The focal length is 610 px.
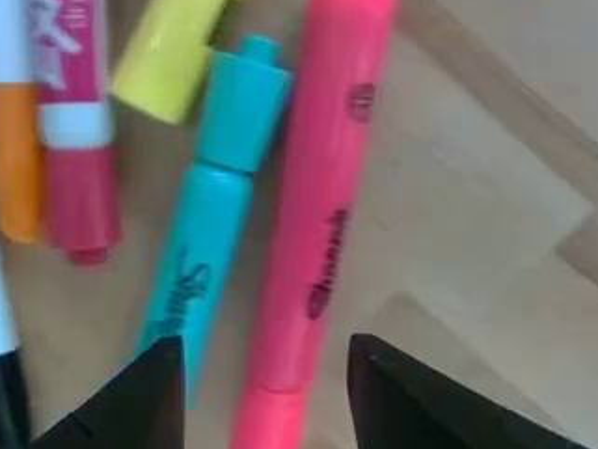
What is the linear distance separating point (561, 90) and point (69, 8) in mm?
112

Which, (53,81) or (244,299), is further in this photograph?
(244,299)

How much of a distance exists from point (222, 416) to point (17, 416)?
5.6cm

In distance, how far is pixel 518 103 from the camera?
0.488ft

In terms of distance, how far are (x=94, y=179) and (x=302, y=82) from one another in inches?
2.06

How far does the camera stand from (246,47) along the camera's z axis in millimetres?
138

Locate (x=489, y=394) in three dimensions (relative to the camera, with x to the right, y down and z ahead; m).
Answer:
(0.049, 0.044, 0.161)

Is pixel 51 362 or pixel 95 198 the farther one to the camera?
pixel 51 362

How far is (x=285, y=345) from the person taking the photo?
0.141 meters

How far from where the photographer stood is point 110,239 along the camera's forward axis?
0.141m

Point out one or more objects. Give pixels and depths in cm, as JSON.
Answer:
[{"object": "teal marker", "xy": [209, 239], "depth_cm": 14.1}, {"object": "pink highlighter", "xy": [308, 230], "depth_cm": 13.8}]

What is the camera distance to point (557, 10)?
145mm

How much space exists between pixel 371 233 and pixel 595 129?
5.5 centimetres

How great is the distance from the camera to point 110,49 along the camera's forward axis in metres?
0.146

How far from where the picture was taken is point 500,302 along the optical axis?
0.157 m

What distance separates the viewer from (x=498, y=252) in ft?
0.508

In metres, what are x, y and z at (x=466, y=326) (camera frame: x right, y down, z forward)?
(0.042, 0.026, 0.158)

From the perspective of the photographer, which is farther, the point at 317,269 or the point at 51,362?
the point at 51,362
